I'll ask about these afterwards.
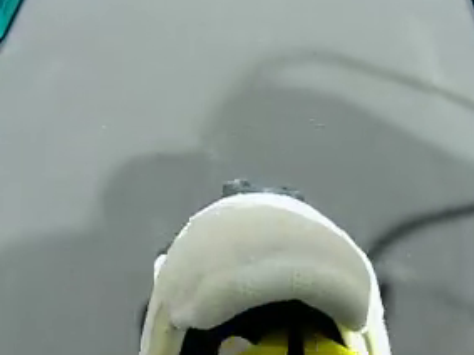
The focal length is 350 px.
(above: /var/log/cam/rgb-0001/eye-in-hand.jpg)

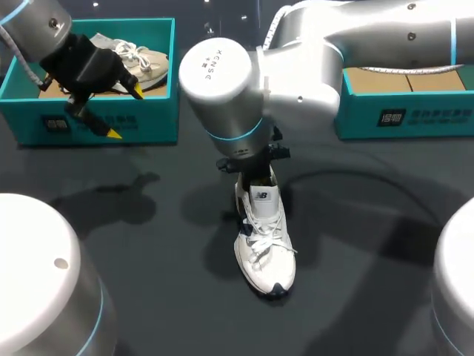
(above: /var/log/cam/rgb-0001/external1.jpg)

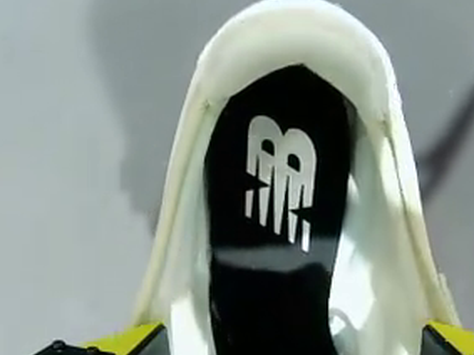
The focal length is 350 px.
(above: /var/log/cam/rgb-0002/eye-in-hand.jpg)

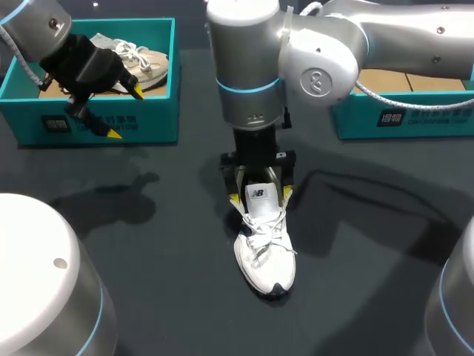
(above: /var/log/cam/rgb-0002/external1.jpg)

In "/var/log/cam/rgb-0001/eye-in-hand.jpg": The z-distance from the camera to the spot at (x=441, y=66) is 22.8 centimeters.
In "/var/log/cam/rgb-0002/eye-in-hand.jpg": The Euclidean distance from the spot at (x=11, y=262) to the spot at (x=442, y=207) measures 29.1 centimeters.
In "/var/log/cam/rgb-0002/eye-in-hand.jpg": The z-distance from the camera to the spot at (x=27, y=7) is 19.6 centimeters.
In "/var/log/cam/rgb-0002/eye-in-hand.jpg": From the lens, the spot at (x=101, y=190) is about 20.2 centimeters away.
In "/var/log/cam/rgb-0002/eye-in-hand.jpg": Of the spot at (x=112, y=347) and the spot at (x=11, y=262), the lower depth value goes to the spot at (x=112, y=347).
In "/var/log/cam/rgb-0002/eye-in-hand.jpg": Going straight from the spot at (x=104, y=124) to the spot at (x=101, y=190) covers 3.8 centimeters.
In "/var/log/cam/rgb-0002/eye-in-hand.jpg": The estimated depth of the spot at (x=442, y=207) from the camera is 18.6 centimeters.
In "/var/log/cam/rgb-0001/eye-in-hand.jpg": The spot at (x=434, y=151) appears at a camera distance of 20.5 centimeters.
